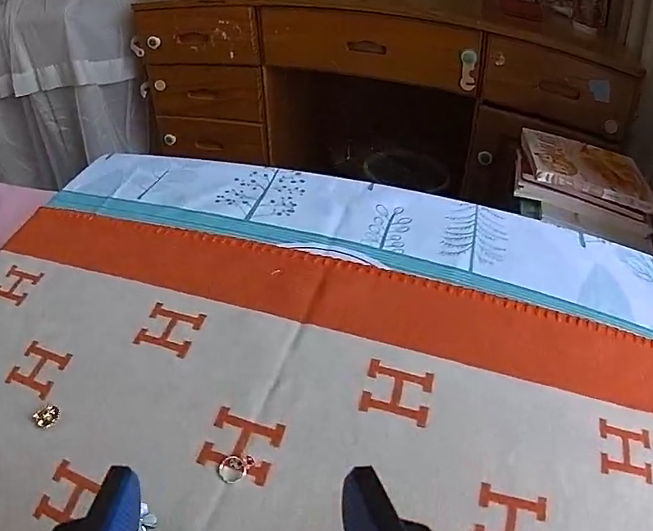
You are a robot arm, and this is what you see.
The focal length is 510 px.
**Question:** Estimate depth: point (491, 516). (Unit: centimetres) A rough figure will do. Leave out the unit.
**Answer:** 26

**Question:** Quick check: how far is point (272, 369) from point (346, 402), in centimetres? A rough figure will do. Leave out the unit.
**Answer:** 6

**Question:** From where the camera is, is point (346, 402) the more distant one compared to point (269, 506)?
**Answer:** yes

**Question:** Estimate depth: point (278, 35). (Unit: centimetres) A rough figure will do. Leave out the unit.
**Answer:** 106

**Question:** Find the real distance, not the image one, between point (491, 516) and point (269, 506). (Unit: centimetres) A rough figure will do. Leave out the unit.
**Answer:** 13

